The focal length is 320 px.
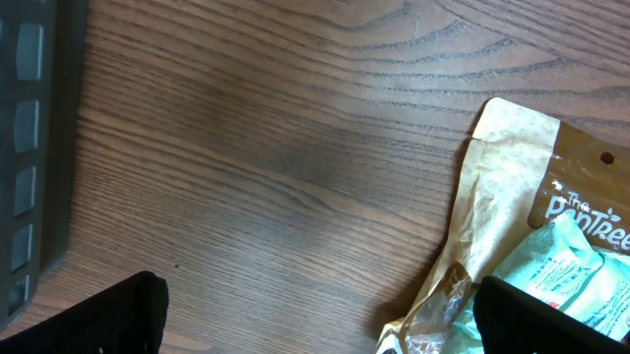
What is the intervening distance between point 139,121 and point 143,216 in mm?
69

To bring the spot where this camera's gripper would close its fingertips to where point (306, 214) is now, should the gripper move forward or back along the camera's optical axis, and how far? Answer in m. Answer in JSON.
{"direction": "forward", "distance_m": 0.127}

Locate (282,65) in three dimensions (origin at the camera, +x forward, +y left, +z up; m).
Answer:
(0.193, 0.021, 0.068)

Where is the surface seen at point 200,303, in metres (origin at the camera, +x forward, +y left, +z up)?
(0.249, 0.091, -0.098)

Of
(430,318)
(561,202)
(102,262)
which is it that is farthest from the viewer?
(102,262)

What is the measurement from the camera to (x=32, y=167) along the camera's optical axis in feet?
0.558

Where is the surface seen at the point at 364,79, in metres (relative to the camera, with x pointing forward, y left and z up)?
(0.193, -0.029, 0.060)

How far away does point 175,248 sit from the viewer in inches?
9.26

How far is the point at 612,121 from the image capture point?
19.3cm

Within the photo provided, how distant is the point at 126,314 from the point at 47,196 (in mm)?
174

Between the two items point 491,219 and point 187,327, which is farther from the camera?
point 187,327

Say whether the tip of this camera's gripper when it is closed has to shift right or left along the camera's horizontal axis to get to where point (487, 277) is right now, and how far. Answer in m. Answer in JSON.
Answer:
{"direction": "right", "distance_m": 0.050}

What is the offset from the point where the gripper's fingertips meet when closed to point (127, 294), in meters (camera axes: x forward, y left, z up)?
(-0.015, 0.047, 0.004)

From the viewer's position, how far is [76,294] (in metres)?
0.252

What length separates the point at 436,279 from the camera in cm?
21.9

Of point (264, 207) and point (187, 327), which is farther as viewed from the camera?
point (187, 327)

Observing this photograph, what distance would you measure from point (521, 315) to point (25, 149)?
8.64 inches

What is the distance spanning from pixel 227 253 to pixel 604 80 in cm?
26.5

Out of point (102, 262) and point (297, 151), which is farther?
point (102, 262)

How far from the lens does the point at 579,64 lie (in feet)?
0.605

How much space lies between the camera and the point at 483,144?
0.197 m

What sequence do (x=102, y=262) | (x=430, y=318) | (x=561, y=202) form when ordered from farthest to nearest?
1. (x=102, y=262)
2. (x=430, y=318)
3. (x=561, y=202)

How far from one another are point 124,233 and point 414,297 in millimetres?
220

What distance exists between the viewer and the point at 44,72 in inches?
6.25

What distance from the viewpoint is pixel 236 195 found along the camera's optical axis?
0.723 ft

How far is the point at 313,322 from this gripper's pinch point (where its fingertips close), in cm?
17.2

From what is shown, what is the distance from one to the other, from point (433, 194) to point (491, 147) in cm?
4.5
